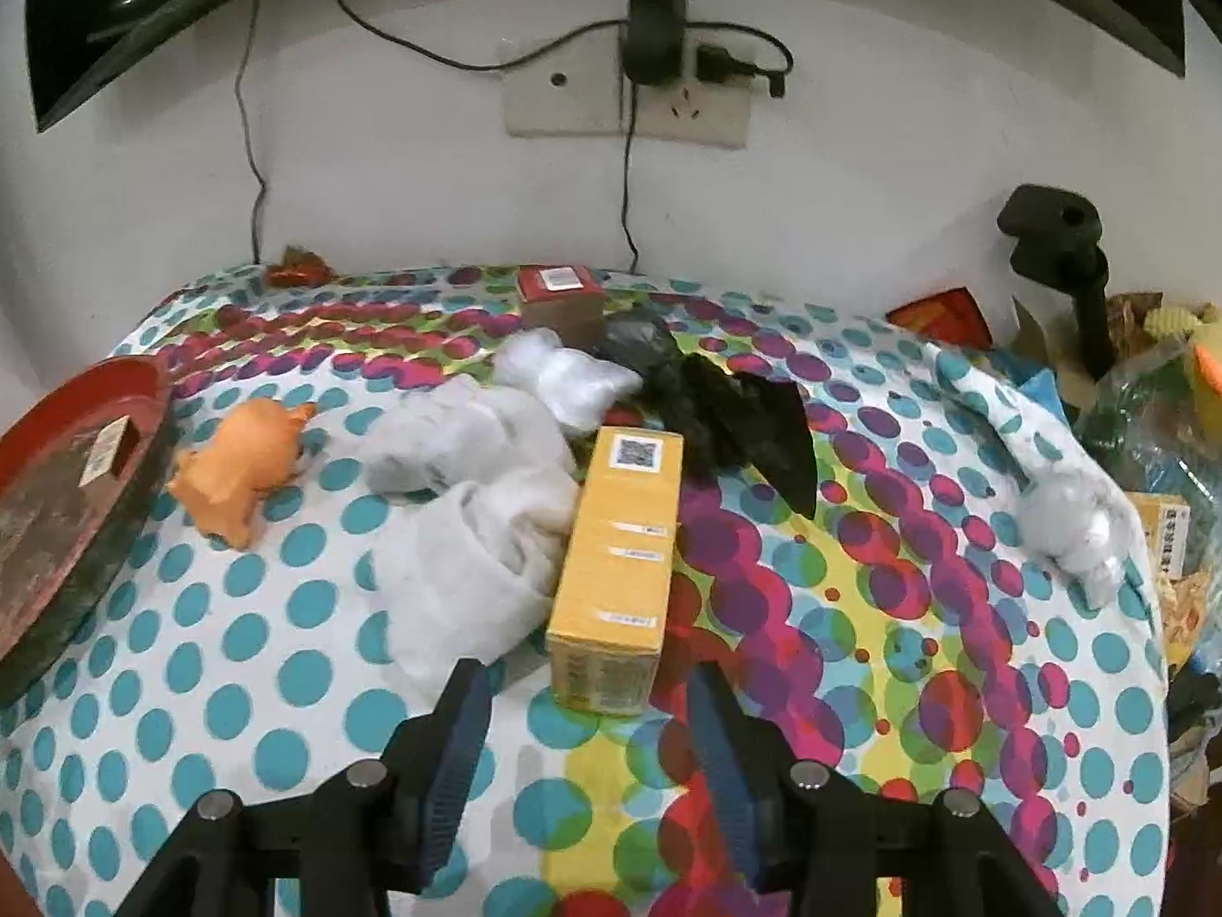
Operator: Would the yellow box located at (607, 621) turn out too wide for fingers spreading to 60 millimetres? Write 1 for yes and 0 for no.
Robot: 0
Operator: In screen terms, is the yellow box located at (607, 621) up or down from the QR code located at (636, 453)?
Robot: Down.
